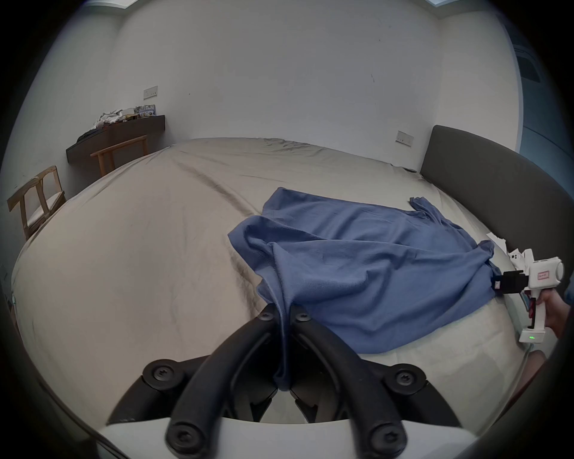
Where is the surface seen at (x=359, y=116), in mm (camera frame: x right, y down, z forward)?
(537, -846, 1014)

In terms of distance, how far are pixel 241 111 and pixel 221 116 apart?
168mm

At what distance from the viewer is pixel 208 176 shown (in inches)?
17.01

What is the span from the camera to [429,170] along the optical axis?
1040mm

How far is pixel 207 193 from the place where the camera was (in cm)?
34.9

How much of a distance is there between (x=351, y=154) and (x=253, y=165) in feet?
2.82

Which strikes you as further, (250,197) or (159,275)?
(250,197)

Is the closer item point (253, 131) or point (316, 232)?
point (316, 232)

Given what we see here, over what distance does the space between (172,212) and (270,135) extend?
3.594ft

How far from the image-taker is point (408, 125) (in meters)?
0.99

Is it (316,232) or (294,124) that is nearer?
(316,232)

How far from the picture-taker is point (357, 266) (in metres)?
0.20

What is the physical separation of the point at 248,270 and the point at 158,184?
401 millimetres

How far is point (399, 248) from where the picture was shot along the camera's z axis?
0.725 feet

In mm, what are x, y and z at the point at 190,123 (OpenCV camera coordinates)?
(-779, -861, 1051)

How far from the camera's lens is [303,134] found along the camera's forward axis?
44.52 inches

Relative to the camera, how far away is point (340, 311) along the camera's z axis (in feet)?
0.47
